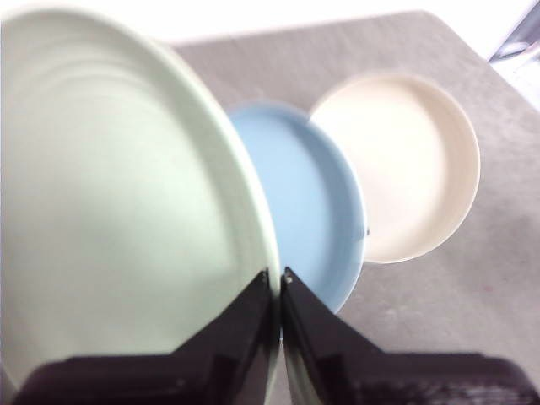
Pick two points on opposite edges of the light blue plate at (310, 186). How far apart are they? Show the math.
Real size ≈ 16.7 cm
Edge pixels: (277, 105), (345, 299)
Size in the image = √((345 − 277)² + (299 − 105)²) = 206 px
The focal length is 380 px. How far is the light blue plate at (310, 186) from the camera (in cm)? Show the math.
Depth = focal length × real size / size in the image = 380 × 16.7 / 206 = 30.8 cm
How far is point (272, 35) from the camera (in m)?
0.68
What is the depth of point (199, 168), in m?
0.15
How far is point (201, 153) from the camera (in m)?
0.15
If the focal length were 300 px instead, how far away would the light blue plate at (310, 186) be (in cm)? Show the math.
Depth = focal length × real size / size in the image = 300 × 16.7 / 206 = 24.3 cm
